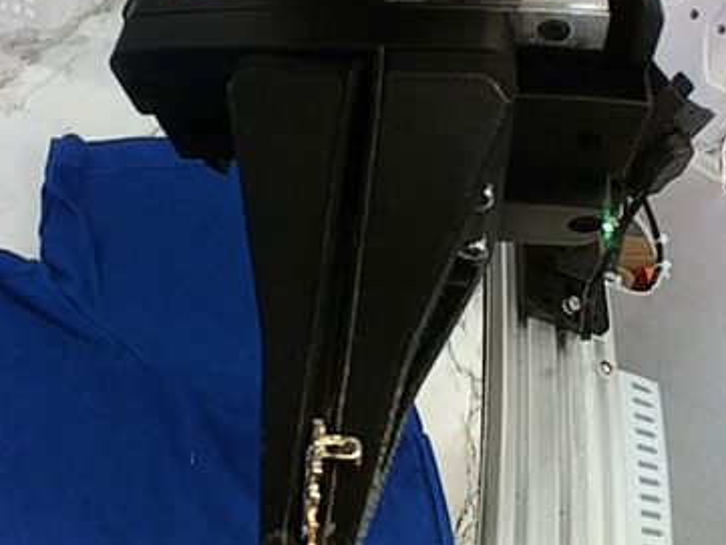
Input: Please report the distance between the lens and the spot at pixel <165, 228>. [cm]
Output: About 33.7 cm.
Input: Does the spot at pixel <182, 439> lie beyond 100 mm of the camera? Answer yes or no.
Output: Yes.
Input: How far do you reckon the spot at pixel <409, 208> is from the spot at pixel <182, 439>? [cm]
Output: About 21.5 cm.
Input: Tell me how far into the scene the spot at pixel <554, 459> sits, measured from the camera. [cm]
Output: About 36.4 cm.
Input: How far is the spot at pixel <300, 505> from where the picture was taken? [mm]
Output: About 99 mm.
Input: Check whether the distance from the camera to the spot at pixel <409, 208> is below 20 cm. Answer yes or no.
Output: Yes.
